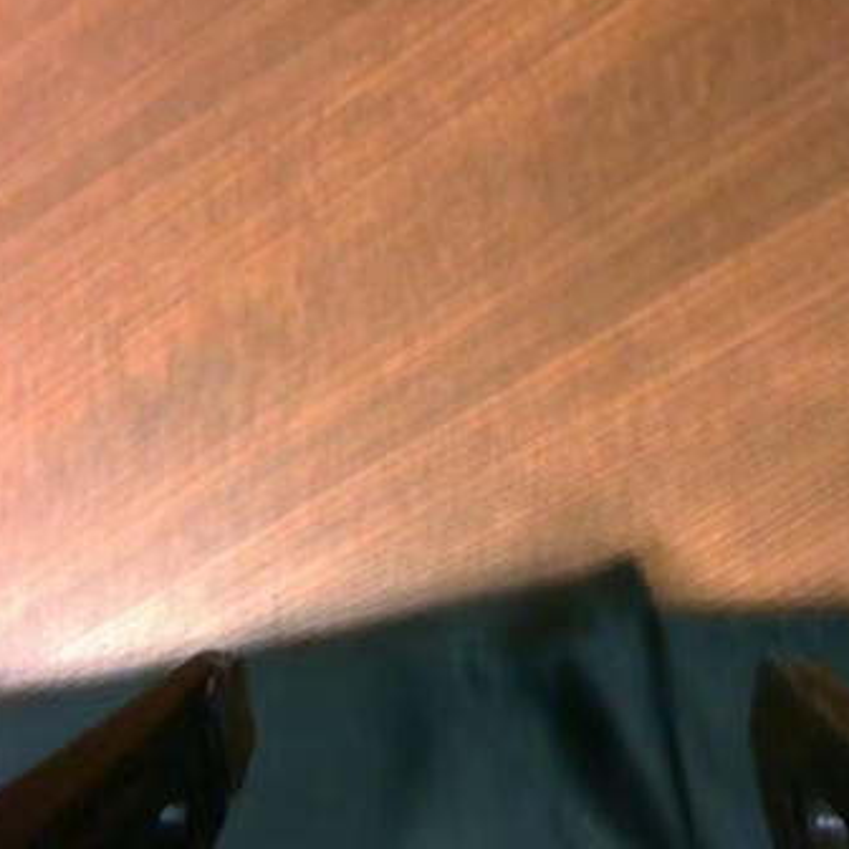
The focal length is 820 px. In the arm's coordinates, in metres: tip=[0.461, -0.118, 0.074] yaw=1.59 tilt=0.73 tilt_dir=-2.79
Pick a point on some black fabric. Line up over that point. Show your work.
Black fabric: pixel (521, 718)
Going straight down, the gripper lands at: (611, 653)
Offset right in the picture: about -0.020 m
Offset up in the picture: about -0.014 m
Picture right, in the arm's axes = (cos(yaw), sin(yaw)) = (cos(1.59), sin(1.59)) = (-0.019, 1.000)
Picture up, in the arm's axes = (-sin(yaw), cos(yaw)) = (-1.000, -0.019)
Move = offset right * picture right + offset up * picture up = -0.020 * (-0.019, 1.000) + (-0.014) * (-1.000, -0.019) = (0.014, -0.020) m
Goal = tip + move = (0.461, -0.118) + (0.014, -0.020) = (0.475, -0.138) m
Length of the move = sqrt(0.014^2 + (-0.020)^2) = 0.024 m
Already lined up (within 0.02 m)? 0.024 >= 0.02, so no
